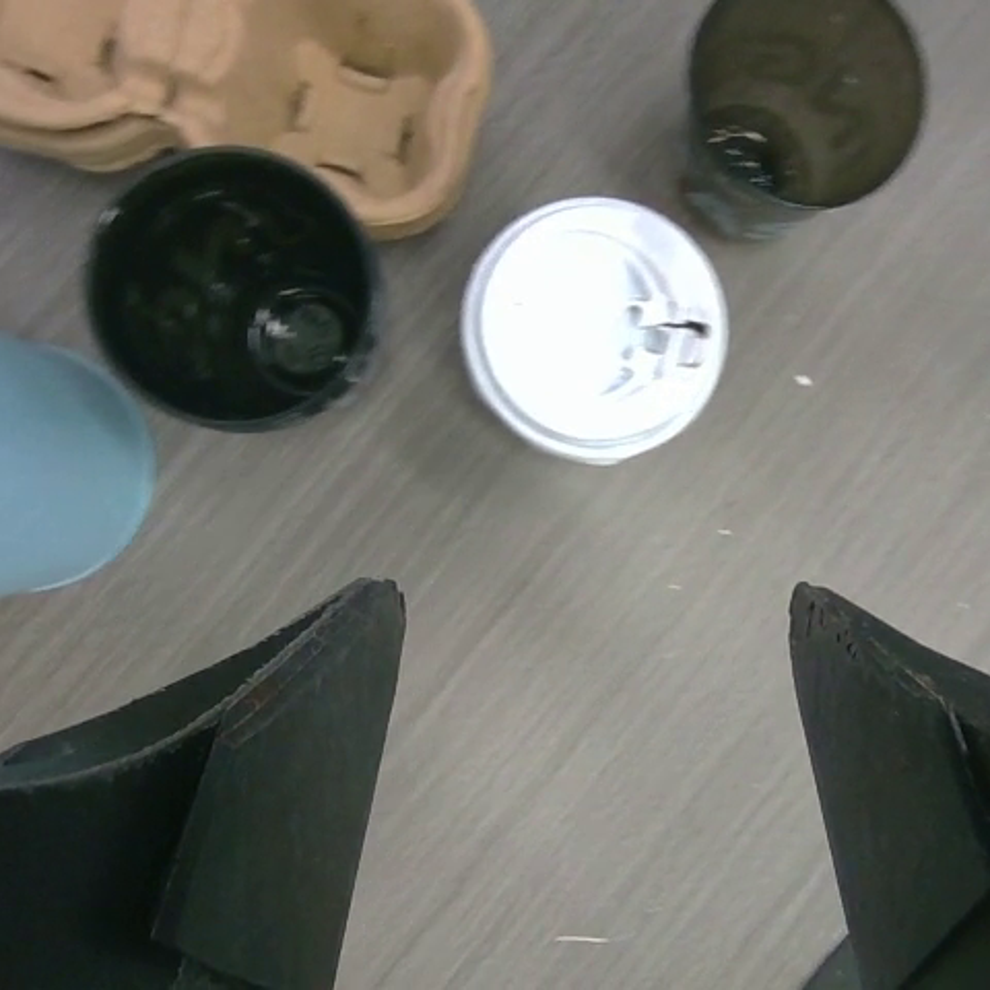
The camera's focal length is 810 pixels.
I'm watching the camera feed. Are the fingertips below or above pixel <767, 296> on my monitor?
In the picture, the fingertips are below pixel <767, 296>.
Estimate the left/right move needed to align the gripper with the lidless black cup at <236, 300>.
I'd say 14.6 centimetres to the left.
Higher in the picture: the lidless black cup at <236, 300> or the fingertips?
In the picture, the lidless black cup at <236, 300> appears higher than the fingertips.
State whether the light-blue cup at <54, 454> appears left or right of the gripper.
Pretty sure it's left.
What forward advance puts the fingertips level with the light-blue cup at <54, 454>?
Looks like 10.9 centimetres.
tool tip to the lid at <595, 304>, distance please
14.9 centimetres, roughly.
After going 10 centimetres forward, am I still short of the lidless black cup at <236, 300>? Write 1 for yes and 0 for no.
1
